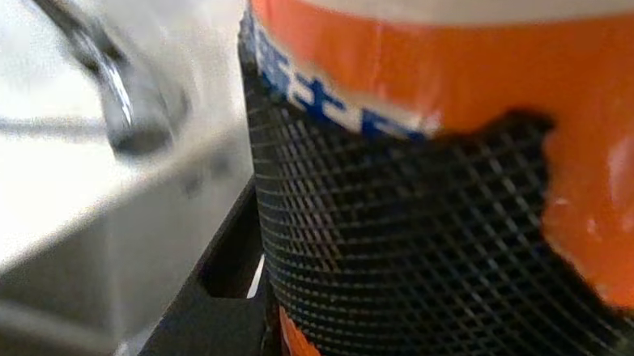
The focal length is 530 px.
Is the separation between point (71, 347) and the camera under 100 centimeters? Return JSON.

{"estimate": true}

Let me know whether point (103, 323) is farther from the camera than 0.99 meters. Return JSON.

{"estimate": false}

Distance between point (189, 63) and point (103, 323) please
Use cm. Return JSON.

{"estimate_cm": 30.0}

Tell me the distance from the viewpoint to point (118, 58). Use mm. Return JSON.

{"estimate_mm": 408}

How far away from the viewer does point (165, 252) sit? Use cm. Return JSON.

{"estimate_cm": 55.1}

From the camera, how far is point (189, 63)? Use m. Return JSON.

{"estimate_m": 0.505}

